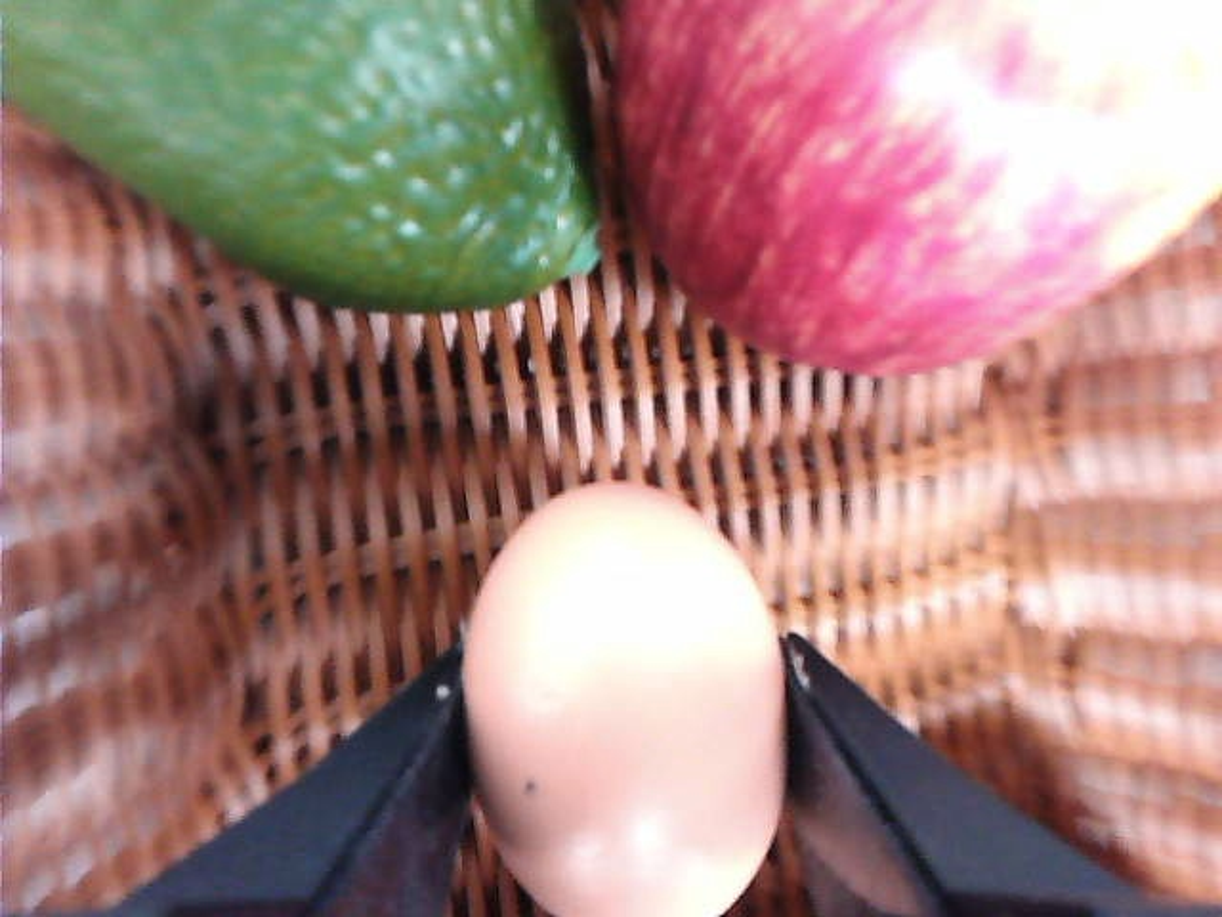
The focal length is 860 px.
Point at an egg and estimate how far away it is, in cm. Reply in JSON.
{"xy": [625, 686], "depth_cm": 9.9}
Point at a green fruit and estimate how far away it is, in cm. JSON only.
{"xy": [384, 153], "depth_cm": 8.9}
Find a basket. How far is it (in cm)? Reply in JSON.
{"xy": [264, 488], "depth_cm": 13.4}
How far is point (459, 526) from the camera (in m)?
0.140
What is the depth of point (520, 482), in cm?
14.1
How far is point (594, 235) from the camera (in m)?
0.114
